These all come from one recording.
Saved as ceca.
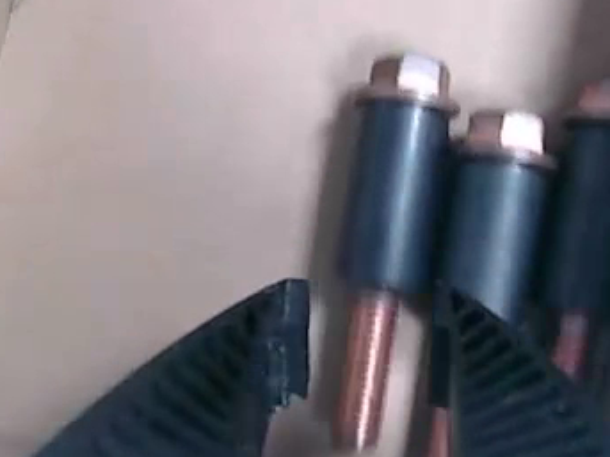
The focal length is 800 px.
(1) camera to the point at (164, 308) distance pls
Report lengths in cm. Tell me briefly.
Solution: Somewhere near 18.1 cm.
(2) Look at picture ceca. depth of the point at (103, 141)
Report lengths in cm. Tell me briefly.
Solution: Close to 18.8 cm.
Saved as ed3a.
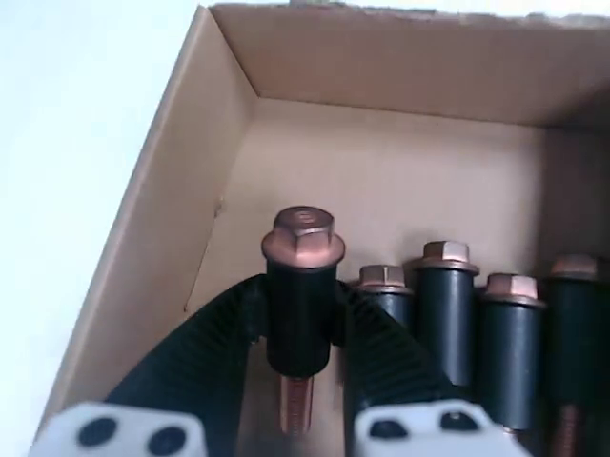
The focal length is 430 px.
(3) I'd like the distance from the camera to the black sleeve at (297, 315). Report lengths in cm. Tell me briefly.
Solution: The depth is 12.0 cm.
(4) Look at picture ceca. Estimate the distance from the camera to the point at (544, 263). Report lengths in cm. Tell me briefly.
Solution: Depth: 15.8 cm.
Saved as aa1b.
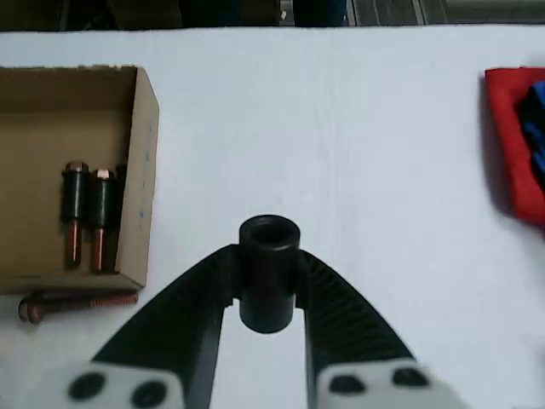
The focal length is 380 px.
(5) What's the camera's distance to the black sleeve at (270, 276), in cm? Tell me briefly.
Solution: Looks like 12.9 cm.
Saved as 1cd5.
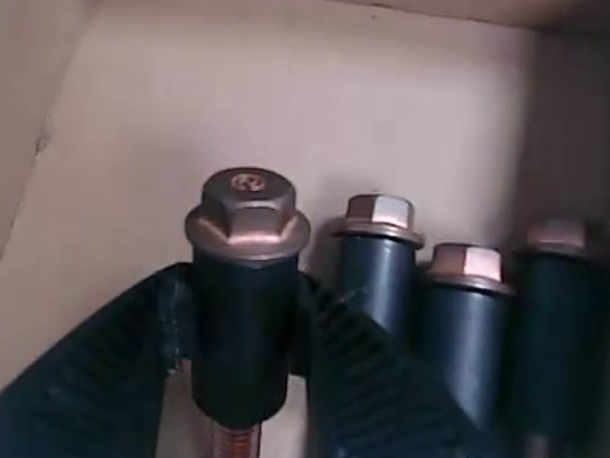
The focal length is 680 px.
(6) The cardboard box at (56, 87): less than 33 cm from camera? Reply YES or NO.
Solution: YES
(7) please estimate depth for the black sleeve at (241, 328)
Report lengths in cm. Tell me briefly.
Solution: Depth: 12.6 cm.
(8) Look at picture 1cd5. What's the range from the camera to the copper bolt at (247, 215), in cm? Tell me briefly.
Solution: Its depth is about 11.8 cm.
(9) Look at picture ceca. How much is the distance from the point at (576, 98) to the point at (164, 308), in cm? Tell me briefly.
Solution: Looks like 10.2 cm.
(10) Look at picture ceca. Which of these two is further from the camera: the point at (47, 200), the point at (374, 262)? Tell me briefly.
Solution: The point at (47, 200) is farther.
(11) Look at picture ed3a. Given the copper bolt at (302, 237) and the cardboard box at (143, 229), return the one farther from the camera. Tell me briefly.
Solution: The cardboard box, it's more distant.
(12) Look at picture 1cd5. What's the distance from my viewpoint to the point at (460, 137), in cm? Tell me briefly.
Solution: 18.8 cm from the camera.
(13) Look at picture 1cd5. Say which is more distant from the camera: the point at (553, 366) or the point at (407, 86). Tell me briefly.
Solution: The point at (407, 86) sits farther back.
